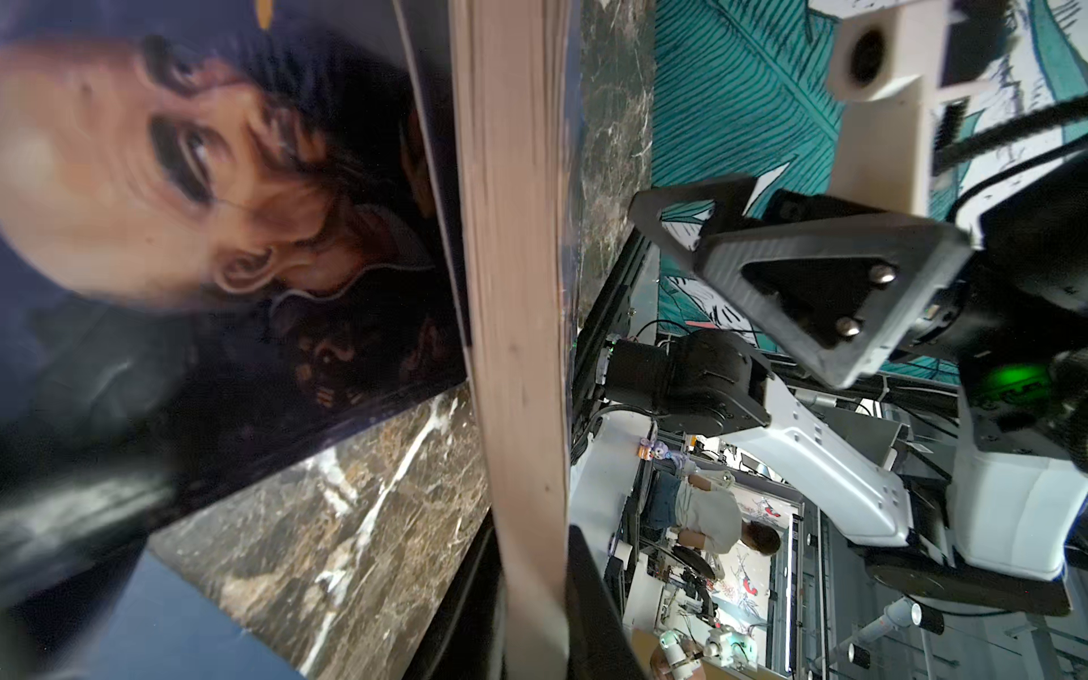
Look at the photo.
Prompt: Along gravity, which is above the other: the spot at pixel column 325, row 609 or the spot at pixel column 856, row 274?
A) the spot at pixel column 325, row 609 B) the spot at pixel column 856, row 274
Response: B

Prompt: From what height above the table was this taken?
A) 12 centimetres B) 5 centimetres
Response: A

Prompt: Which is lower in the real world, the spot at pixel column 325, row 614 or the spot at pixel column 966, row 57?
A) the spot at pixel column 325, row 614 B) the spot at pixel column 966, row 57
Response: A

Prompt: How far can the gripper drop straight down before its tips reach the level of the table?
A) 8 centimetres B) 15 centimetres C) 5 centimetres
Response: A

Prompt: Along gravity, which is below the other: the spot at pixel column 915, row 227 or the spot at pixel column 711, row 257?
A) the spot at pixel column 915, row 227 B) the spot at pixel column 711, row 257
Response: B

